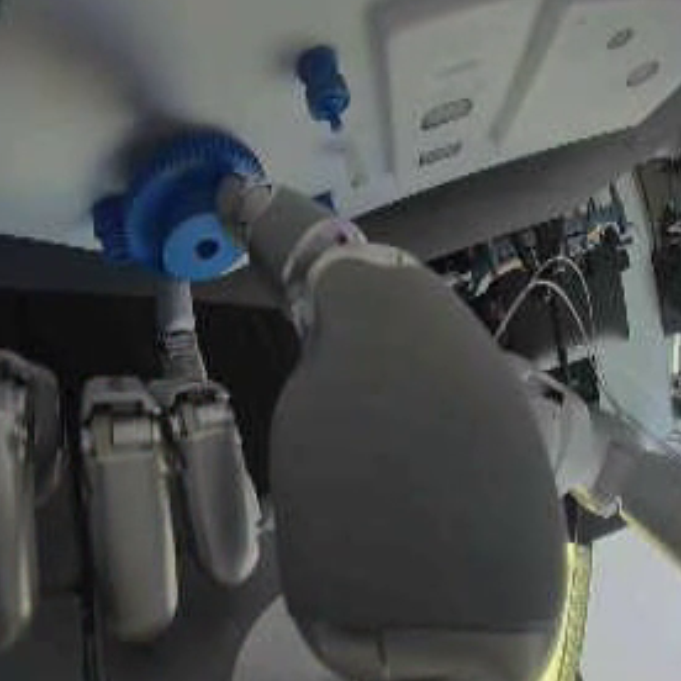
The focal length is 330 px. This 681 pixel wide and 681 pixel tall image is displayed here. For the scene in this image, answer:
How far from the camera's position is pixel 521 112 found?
0.143 metres

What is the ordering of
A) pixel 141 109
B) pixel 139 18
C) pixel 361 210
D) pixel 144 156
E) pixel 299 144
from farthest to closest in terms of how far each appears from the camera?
1. pixel 361 210
2. pixel 299 144
3. pixel 144 156
4. pixel 141 109
5. pixel 139 18

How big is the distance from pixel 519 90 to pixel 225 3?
0.418ft

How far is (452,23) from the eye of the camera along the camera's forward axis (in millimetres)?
83

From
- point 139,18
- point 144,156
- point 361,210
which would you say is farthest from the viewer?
point 361,210

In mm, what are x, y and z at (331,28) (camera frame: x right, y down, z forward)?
(1, -73, 82)

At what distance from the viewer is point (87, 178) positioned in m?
0.094

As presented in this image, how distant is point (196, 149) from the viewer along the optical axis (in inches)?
4.08

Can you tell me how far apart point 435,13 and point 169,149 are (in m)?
0.095

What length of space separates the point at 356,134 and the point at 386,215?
0.141 meters

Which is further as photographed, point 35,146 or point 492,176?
point 492,176

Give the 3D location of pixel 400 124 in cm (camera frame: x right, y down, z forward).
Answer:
(2.9, -7.4, 13.3)

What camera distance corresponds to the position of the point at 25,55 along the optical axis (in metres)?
0.042

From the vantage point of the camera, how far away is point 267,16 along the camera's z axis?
71 millimetres

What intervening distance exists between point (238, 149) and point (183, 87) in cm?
3.4

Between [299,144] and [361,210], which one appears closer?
[299,144]

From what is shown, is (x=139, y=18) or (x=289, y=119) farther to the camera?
(x=289, y=119)

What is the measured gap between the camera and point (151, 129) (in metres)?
0.090

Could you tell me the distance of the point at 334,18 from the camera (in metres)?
0.079

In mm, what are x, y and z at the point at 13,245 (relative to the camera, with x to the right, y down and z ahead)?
(-159, -40, 107)

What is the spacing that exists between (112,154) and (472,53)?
130 mm

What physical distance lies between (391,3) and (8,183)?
0.134 metres

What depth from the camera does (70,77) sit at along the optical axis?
0.184ft
